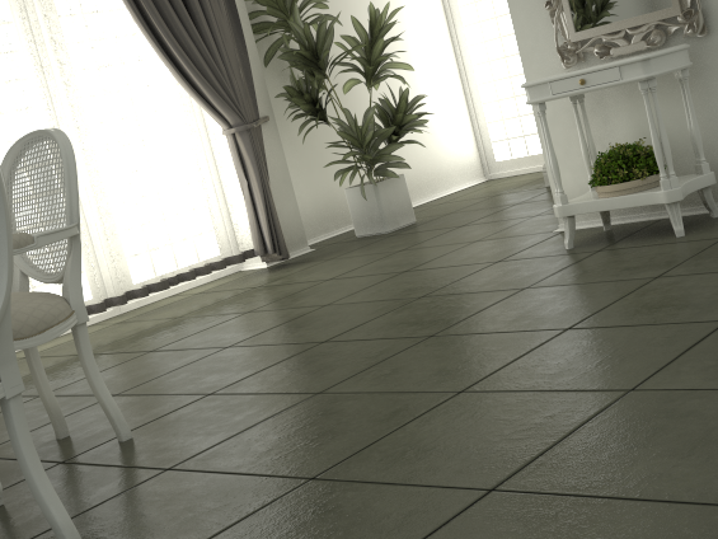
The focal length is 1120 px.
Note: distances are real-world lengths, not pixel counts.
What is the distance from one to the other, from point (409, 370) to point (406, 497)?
3.85ft

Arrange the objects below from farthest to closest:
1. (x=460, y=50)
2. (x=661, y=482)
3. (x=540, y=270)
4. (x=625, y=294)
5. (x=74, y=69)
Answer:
(x=460, y=50)
(x=74, y=69)
(x=540, y=270)
(x=625, y=294)
(x=661, y=482)

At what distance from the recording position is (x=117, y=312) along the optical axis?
7.03 m

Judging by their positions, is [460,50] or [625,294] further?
[460,50]

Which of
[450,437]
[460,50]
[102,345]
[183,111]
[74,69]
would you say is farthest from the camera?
[460,50]

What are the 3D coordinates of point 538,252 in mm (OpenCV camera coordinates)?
(861, -82, 5345)

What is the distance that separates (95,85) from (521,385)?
431 cm

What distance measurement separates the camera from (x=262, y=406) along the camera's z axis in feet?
12.3

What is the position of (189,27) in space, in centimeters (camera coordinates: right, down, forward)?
(-103, -148, 689)

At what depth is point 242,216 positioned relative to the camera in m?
7.38

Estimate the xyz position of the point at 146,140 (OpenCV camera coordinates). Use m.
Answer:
(-1.29, -0.79, 6.93)

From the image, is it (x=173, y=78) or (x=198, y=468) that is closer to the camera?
(x=198, y=468)

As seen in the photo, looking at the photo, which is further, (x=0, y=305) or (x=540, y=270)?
(x=540, y=270)

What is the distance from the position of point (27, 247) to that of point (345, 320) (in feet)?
5.55

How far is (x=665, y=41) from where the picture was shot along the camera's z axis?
513cm

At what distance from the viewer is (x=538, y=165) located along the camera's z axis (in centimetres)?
931

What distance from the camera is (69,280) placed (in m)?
3.71

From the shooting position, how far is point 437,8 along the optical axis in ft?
31.0

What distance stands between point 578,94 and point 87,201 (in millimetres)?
3080

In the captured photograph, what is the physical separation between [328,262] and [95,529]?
4117mm

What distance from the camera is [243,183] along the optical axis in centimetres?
719

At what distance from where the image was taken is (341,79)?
8.59 metres

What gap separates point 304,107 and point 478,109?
7.88 feet
